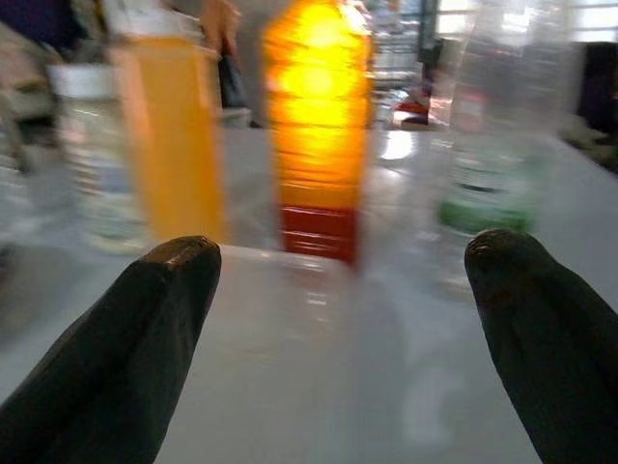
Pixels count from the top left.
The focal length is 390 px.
Q1. How far off is pixel (298, 108) from whoever took this picture, in millimeters?
A1. 228

Q2. depth of pixel (128, 202)
[millimeters]
A2. 268

Q3. In terms of distance to the camera, which is greater: pixel (560, 401) or pixel (390, 305)?
A3. pixel (390, 305)

Q4. How far away from the viewer does pixel (353, 246) sit, in millimeters?
A4. 267

Q5. Find how much deeper pixel (449, 193) is than pixel (182, 306) in this image. [millimeters]
A5. 157

Q6. Kindly provide the distance between pixel (182, 306) and pixel (353, 246). [millimeters]
A6. 200

